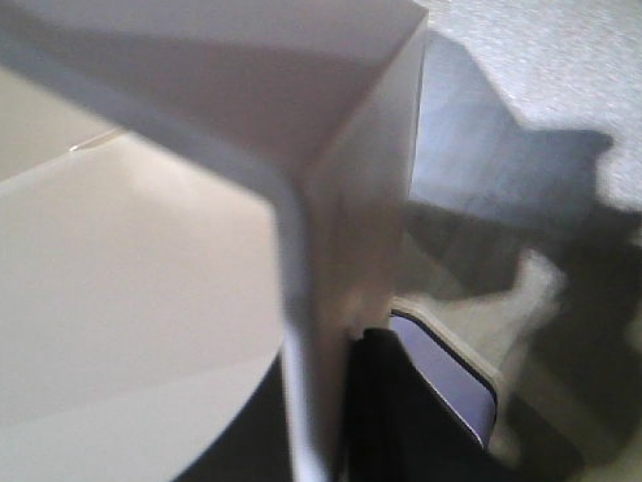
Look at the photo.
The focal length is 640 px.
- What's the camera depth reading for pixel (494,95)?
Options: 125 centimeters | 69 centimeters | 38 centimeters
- 69 centimeters
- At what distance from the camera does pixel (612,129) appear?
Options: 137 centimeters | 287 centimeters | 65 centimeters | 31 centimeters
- 65 centimeters
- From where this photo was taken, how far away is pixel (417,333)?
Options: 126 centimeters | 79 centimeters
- 79 centimeters
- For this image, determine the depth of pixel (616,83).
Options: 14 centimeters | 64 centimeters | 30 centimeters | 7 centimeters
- 64 centimeters
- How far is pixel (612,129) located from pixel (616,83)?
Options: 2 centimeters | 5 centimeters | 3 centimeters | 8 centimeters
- 5 centimeters
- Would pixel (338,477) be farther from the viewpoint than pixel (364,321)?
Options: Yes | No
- No
